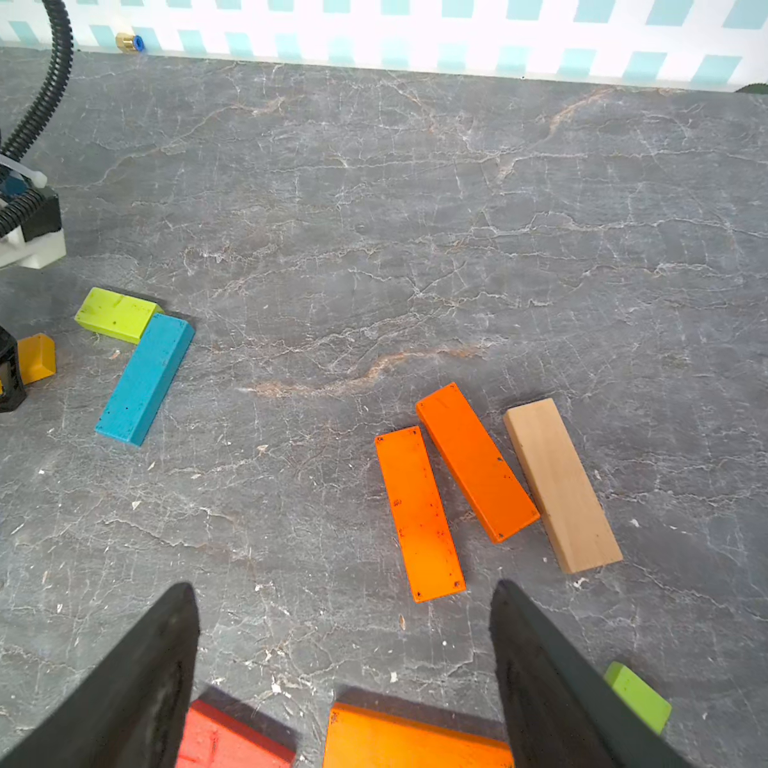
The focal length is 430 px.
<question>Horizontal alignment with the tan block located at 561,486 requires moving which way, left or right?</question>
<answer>right</answer>
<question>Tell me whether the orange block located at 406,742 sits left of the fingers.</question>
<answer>no</answer>
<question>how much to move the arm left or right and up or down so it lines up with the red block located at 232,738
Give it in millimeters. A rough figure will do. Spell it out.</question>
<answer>fifty-seven millimetres left, one hundred sixty-three millimetres down</answer>
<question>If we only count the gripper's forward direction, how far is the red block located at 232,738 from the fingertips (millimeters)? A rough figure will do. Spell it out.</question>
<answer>fifty-four millimetres</answer>
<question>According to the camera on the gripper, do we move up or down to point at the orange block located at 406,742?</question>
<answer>down</answer>
